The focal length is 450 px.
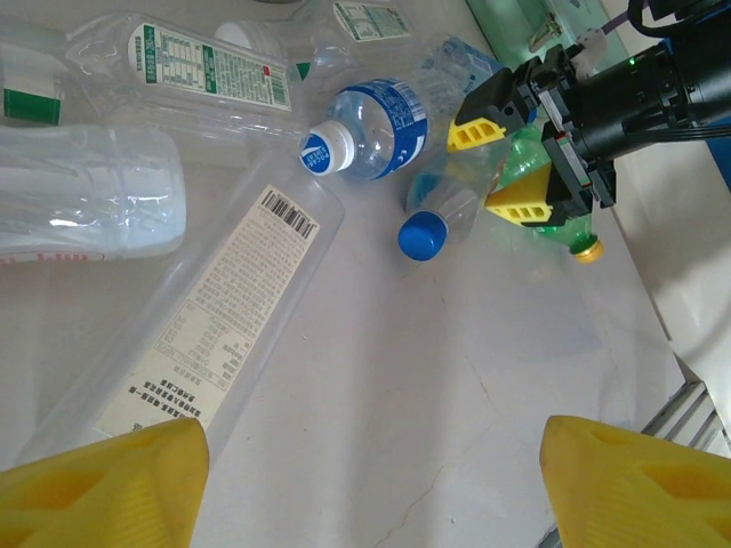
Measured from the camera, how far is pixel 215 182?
26.2 centimetres

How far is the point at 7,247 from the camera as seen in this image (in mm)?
156

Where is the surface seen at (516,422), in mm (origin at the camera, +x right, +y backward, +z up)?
(121, -358, -120)

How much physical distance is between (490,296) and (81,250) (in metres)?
0.314

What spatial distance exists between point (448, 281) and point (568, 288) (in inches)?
7.88

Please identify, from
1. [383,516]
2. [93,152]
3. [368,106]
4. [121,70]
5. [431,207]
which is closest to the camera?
[93,152]

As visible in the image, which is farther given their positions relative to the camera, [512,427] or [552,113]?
[512,427]

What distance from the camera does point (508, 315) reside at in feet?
1.320

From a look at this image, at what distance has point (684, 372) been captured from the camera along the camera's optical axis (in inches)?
25.92

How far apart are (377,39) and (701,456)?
0.317 metres

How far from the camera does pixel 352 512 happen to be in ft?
0.804

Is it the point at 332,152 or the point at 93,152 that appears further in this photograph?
the point at 332,152

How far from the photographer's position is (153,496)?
2.88 inches

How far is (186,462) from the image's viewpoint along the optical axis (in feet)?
0.281

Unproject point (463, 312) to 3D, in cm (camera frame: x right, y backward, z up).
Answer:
(7.8, -36.4, -3.1)

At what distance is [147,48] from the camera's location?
197mm

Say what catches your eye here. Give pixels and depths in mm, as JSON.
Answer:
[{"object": "white label", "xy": [217, 331], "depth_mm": 173}]

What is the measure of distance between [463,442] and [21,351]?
10.33 inches
